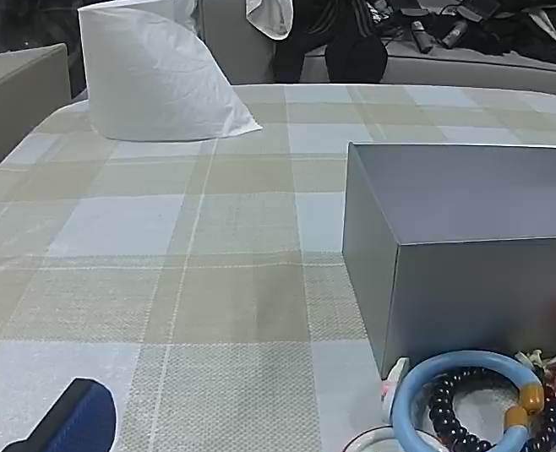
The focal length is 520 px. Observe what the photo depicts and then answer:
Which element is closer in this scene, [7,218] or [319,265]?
[319,265]

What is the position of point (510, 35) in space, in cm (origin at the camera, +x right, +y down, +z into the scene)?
(67.6, -57.3, 136.1)

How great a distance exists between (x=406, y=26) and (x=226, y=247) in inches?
48.00

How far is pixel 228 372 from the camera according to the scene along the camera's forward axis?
0.666 feet

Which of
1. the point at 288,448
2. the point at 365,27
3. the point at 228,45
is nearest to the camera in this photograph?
the point at 288,448

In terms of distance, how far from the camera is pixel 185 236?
296 millimetres

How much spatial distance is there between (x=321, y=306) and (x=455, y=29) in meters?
1.31

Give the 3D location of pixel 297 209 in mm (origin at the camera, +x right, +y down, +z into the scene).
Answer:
(12, -10, 326)

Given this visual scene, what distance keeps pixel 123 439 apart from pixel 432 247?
12.9 cm

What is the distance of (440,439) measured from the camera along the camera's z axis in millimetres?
169

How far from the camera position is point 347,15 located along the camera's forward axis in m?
1.34

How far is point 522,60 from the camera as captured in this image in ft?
4.30

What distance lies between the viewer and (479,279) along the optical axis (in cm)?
17.8

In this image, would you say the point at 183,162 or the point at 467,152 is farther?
the point at 183,162

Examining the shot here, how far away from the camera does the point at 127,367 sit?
205mm

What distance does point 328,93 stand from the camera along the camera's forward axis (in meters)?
0.57

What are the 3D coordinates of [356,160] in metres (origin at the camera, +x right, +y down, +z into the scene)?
(0.036, -0.030, 0.238)

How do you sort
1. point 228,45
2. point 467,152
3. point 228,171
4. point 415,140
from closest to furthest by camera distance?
point 467,152
point 228,171
point 415,140
point 228,45

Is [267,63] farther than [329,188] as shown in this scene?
Yes

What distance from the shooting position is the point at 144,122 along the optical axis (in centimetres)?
43.2

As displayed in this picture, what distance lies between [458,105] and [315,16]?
87.4 cm

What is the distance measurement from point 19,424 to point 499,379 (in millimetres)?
192

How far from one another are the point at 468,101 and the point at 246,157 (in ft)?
0.99
